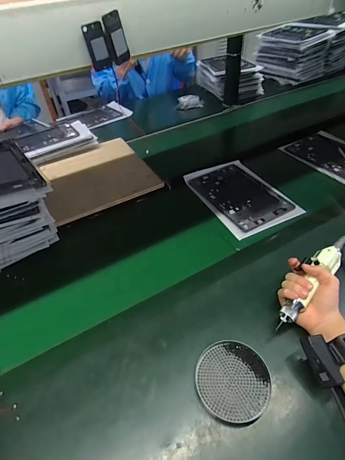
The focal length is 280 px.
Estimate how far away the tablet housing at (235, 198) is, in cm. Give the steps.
Edges: (188, 182), (294, 207)
True span ≈ 29.3 cm
Span in the image = √((294 - 188)² + (207 - 182)²) = 109 px
Distance = focal length · true span / span in the image = 280 · 29.3 / 109 = 75.3 cm
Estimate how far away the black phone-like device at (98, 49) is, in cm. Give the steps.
Edges: (89, 22), (104, 69)
True span ≈ 4.4 cm
Span in the image = √((104 - 89)² + (69 - 22)²) = 49 px
Distance = focal length · true span / span in the image = 280 · 4.4 / 49 = 25.1 cm
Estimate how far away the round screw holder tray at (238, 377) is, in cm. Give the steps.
Edges: (233, 340), (233, 424)
True span ≈ 13.4 cm
Span in the image = 424 - 340 = 84 px
Distance = focal length · true span / span in the image = 280 · 13.4 / 84 = 44.7 cm
